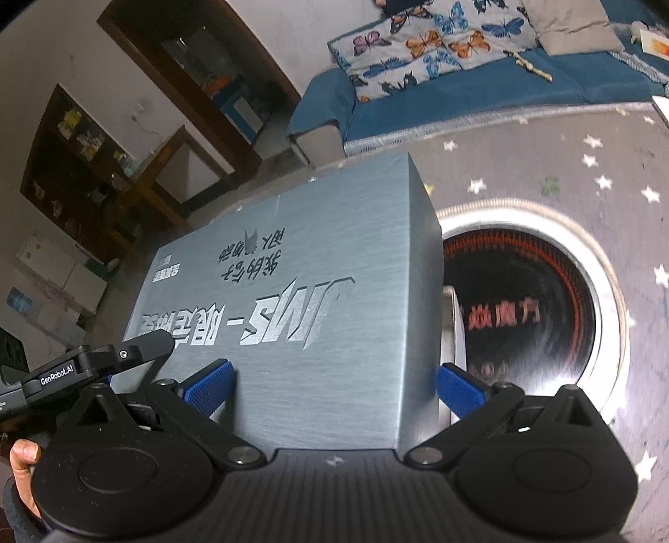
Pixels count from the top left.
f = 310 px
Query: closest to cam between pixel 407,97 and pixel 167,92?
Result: pixel 407,97
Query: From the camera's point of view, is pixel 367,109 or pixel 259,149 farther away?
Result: pixel 259,149
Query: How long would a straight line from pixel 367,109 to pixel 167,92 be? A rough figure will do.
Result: 1.6 meters
